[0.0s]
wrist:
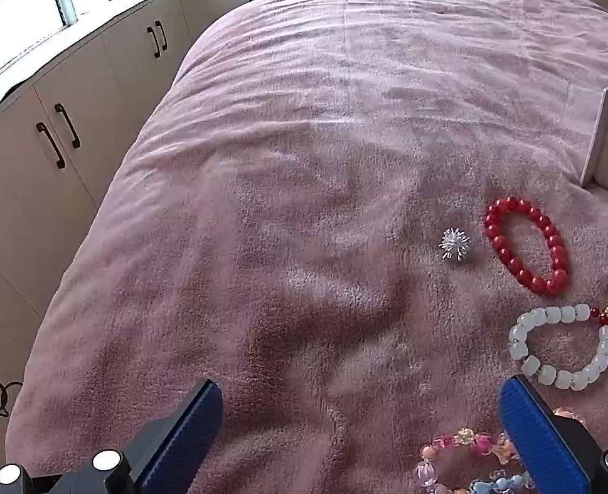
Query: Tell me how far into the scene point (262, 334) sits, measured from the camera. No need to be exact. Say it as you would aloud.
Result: Two hundred three millimetres
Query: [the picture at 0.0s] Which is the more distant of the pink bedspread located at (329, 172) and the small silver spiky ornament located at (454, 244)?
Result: The pink bedspread
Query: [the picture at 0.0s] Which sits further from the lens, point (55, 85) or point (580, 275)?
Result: Point (55, 85)
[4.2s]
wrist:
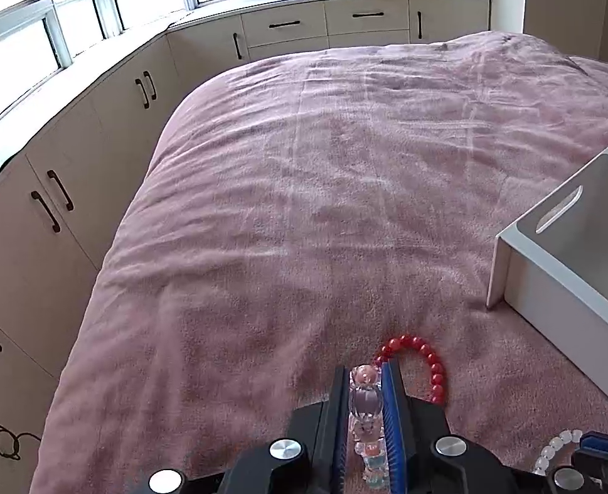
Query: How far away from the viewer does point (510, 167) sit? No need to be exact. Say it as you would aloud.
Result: Four hundred twenty-three millimetres
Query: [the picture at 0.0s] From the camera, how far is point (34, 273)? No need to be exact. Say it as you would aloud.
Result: Six hundred seventy-one millimetres
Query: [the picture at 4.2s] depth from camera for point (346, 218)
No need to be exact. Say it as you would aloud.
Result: Four hundred six millimetres
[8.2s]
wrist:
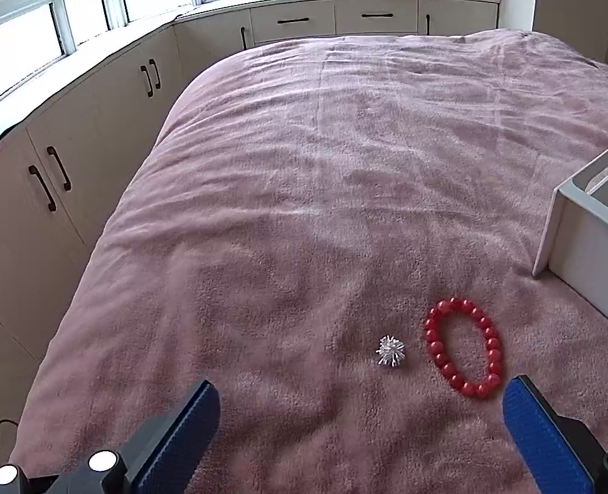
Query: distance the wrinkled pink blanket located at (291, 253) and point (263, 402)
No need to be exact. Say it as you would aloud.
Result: One hundred twenty-seven millimetres
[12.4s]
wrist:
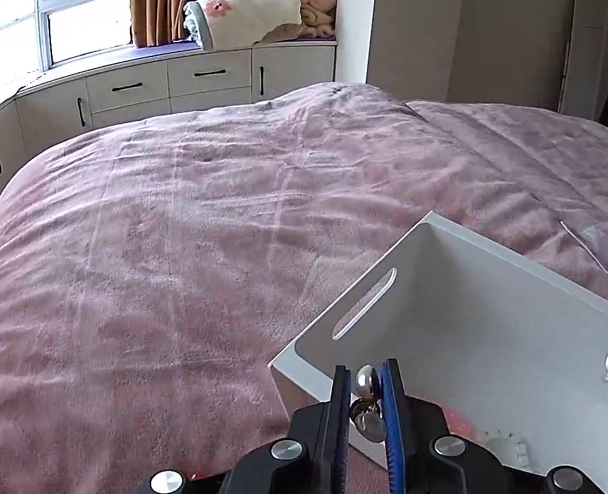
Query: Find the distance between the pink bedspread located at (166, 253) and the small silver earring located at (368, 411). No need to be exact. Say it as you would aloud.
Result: Three hundred fifty-eight millimetres
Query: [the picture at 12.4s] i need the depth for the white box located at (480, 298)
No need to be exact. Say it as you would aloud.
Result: Two hundred ninety-eight millimetres
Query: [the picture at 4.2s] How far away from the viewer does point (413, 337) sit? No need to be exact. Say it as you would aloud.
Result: Three hundred three millimetres
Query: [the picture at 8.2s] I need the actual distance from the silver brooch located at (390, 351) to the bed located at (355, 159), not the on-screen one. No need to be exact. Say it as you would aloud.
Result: Two hundred thirty-one millimetres
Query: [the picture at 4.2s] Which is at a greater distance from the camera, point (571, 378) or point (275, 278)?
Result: Point (275, 278)
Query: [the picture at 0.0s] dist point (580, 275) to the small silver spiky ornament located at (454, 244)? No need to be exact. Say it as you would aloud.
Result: Eighty-eight millimetres
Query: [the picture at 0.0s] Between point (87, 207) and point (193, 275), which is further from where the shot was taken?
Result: Point (87, 207)
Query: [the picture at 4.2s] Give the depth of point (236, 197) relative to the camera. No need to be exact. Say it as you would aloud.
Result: Four hundred sixty-two millimetres
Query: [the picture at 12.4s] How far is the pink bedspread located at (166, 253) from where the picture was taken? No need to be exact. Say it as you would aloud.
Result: Four hundred sixteen millimetres
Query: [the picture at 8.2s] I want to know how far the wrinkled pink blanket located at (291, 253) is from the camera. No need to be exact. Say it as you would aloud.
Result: Three hundred fifteen millimetres
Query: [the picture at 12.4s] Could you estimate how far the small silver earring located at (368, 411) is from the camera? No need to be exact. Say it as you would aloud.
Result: One hundred five millimetres
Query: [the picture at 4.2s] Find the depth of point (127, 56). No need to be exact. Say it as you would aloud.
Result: One thousand one hundred eighty millimetres
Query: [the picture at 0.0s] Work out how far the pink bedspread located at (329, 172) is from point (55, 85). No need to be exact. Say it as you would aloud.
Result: Eight hundred thirty-five millimetres
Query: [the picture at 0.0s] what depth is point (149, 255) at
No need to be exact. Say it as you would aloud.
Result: Two hundred fifty-six millimetres
